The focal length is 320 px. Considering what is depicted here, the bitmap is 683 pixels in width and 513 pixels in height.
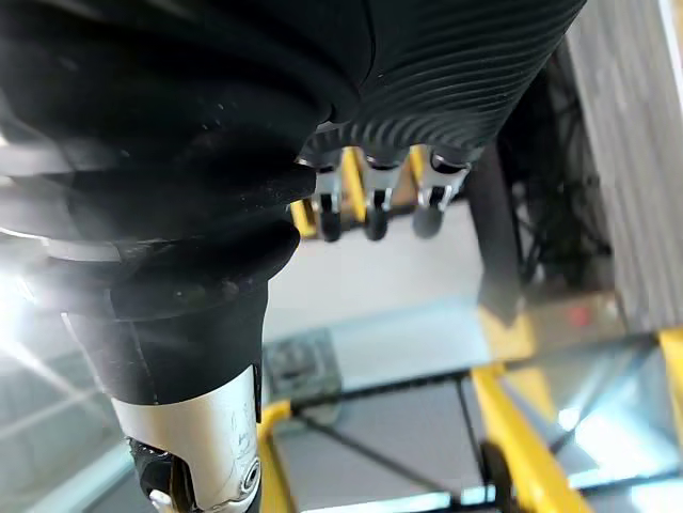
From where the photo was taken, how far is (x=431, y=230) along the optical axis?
19.2 centimetres

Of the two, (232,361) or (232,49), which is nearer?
(232,49)

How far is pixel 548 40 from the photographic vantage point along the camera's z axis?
6.7cm

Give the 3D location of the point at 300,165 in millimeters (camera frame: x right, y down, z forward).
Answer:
(-7, -22, 68)

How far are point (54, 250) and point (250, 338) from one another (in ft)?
0.128

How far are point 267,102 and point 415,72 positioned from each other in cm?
3.9

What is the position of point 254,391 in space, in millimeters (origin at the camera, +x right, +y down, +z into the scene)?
(-20, 32, 84)

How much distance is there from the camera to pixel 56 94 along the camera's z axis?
3.7cm

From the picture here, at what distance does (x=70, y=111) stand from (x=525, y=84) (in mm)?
103

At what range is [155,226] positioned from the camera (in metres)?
0.049

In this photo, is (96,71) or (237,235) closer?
(96,71)

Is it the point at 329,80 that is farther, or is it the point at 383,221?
the point at 383,221

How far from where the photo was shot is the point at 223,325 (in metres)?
0.066

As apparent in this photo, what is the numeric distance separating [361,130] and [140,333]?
0.250 ft

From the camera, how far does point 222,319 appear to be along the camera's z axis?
65 millimetres

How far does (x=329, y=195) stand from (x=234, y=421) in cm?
11.5

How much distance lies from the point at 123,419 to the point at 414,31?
97mm

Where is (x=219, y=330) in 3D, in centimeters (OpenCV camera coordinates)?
(-2.3, 1.3, 6.6)

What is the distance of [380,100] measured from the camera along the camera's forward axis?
8.0 centimetres

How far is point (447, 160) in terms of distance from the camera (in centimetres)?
13.1

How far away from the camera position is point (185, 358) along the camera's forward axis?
0.065 metres

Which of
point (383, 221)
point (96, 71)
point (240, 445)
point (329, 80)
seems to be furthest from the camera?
point (383, 221)

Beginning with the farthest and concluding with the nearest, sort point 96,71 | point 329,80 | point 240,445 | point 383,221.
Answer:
point 383,221, point 240,445, point 329,80, point 96,71
